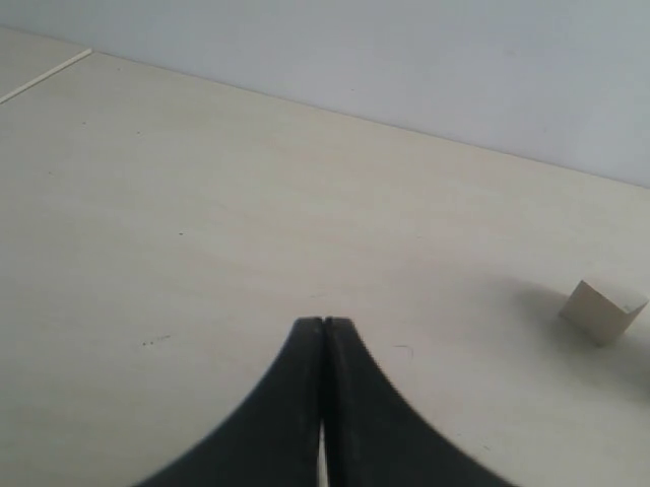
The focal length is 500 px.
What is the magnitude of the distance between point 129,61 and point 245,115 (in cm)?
19.9

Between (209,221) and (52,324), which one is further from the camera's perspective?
(209,221)

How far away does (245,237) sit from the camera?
1.403 feet

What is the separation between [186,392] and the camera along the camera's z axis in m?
0.302

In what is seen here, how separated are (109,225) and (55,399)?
0.522 ft

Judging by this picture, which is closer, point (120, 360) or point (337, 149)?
point (120, 360)

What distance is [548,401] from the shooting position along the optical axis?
34.7 centimetres

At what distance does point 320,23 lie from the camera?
61.3 cm

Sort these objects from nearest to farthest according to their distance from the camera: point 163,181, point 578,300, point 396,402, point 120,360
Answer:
point 396,402, point 120,360, point 578,300, point 163,181

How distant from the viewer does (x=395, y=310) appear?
389 millimetres

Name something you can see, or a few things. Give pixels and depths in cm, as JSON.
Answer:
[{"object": "small cube", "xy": [604, 309], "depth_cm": 39.3}]

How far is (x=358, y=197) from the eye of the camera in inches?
20.19

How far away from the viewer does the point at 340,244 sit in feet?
1.461

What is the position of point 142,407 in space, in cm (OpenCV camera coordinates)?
(-10.3, 10.7, 28.9)

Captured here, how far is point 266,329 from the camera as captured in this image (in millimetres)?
351

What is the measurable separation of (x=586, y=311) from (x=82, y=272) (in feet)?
1.273

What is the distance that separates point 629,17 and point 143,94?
0.558 meters

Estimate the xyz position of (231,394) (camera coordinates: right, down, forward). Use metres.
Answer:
(-0.056, 0.105, 0.306)
